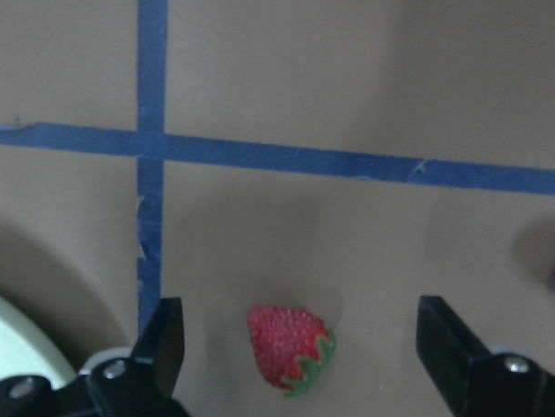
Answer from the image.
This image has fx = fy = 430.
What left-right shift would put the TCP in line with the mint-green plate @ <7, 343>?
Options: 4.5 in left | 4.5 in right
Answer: 4.5 in left
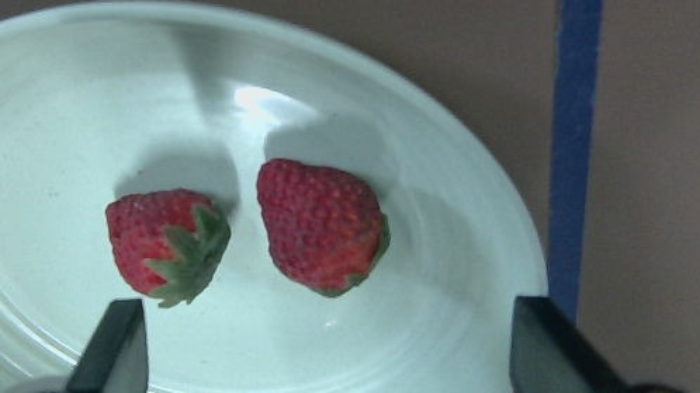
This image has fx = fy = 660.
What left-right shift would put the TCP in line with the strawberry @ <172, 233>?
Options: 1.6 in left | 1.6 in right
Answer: 1.6 in left
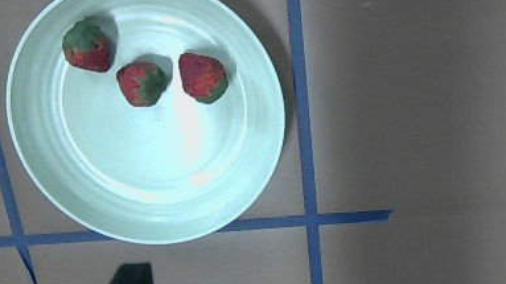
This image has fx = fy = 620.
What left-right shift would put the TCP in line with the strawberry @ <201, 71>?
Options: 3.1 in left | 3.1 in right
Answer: 3.1 in left
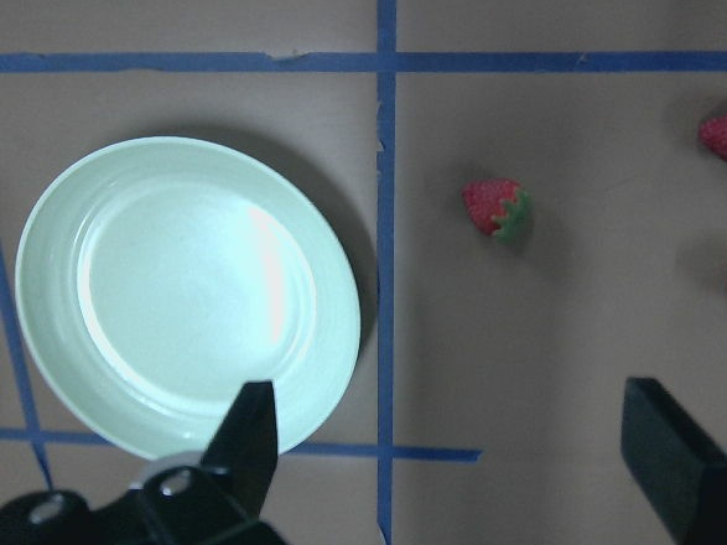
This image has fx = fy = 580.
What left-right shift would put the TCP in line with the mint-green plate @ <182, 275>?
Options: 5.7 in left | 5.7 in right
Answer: 5.7 in left
